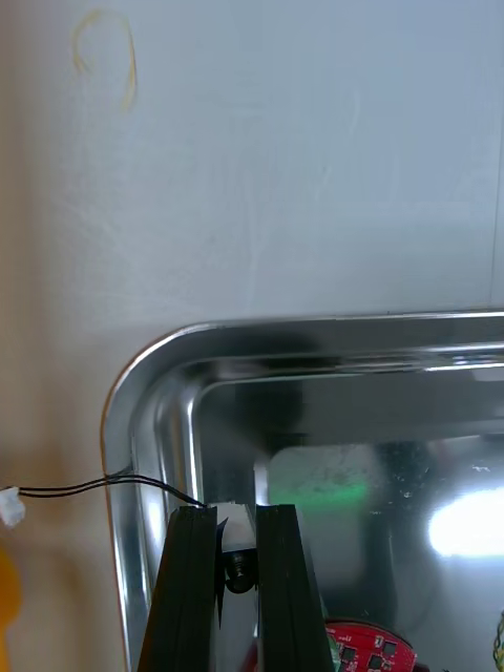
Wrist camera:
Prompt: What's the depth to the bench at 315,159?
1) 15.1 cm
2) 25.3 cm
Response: 1

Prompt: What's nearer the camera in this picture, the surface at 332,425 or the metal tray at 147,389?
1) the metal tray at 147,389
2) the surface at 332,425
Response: 1

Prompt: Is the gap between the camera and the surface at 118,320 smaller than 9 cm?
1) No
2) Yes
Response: 1

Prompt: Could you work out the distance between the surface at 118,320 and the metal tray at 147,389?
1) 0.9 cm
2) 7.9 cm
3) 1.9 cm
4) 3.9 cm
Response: 4

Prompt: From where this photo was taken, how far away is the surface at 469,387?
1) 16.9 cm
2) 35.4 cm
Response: 1

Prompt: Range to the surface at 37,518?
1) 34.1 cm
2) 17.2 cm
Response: 2

